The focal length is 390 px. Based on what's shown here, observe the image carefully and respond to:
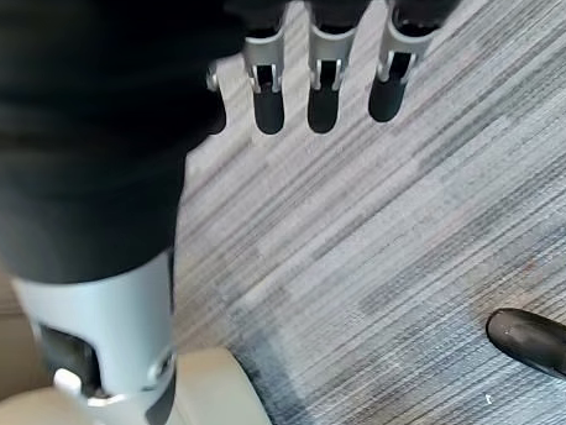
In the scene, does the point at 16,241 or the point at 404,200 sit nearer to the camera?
the point at 16,241

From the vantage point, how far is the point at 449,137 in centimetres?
65.0

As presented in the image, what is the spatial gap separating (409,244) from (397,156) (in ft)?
0.49

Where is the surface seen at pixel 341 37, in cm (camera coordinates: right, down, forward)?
(1.9, -5.6, 12.5)

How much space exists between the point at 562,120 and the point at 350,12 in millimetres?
625

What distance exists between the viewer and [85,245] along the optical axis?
60mm

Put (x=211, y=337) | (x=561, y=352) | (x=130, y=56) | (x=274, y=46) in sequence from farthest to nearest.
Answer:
(x=211, y=337)
(x=561, y=352)
(x=274, y=46)
(x=130, y=56)

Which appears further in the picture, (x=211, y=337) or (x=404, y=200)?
(x=211, y=337)

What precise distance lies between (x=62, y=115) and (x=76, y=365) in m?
0.08

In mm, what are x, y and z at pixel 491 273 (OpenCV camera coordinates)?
(307, 90, 610)

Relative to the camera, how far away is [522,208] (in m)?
0.60

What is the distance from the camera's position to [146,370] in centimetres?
11.2

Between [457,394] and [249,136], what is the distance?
0.58m

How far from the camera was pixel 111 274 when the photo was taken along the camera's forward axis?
6.4cm

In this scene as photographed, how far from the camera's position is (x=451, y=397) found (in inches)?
24.18

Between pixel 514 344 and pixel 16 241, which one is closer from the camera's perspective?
pixel 16 241

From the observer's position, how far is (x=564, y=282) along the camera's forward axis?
0.58 m

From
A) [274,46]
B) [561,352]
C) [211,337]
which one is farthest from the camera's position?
[211,337]

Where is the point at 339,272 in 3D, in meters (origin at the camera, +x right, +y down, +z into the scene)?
(0.098, 0.105, 0.697)

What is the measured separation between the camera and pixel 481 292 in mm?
613

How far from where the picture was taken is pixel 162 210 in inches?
2.50

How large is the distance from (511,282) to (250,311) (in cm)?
43.3

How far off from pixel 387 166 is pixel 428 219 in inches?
4.37
